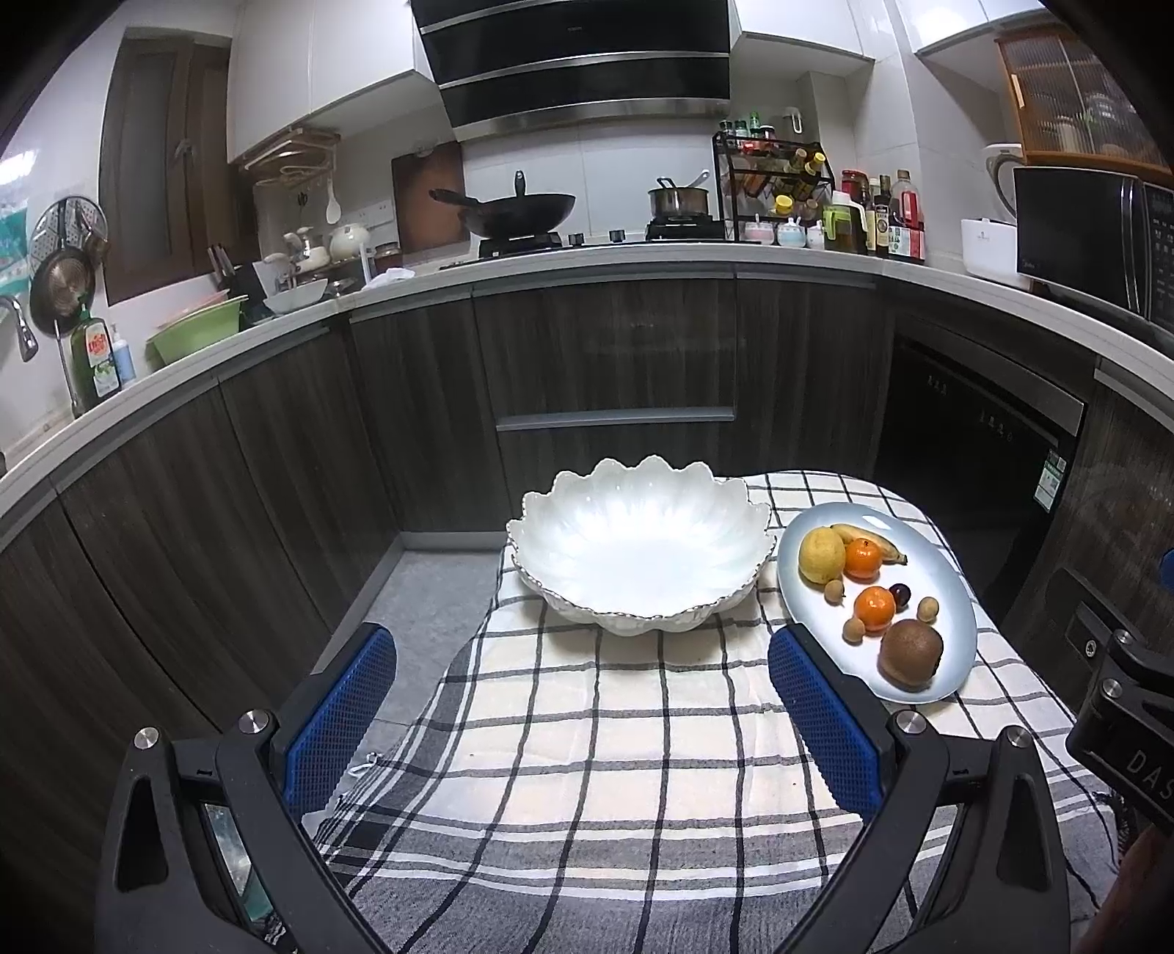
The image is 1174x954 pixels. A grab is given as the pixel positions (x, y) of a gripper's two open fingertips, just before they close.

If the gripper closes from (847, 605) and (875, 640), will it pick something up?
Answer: Yes

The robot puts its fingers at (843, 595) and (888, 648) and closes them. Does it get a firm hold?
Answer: No

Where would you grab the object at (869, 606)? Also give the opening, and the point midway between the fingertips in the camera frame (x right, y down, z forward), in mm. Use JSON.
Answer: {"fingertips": [[850, 605], [877, 638]], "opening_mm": 52, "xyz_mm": [285, 124, 380]}

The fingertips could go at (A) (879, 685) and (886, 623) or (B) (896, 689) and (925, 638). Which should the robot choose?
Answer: B

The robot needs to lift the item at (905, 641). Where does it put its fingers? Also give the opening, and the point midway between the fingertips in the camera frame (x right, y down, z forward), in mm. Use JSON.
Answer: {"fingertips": [[878, 631], [938, 685]], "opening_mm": 88, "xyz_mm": [300, 146, 316]}

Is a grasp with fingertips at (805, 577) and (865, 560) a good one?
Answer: No

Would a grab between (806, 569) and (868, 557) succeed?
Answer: No

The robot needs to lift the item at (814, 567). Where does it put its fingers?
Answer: [[787, 569], [850, 555]]

